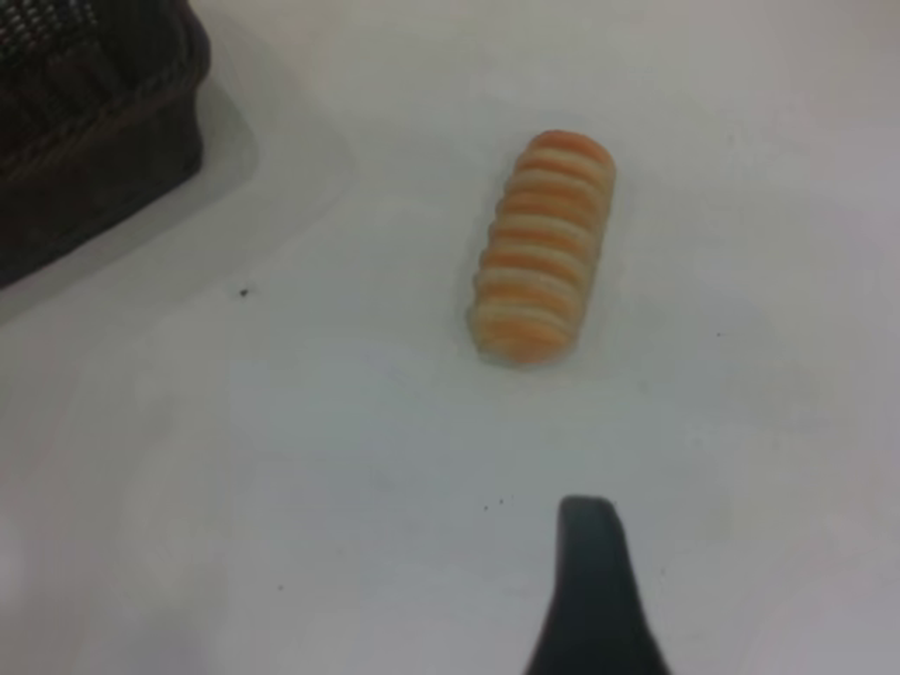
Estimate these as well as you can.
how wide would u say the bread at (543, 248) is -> 2.5in
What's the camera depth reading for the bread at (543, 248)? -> 18.3in
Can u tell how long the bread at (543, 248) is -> 5.5in
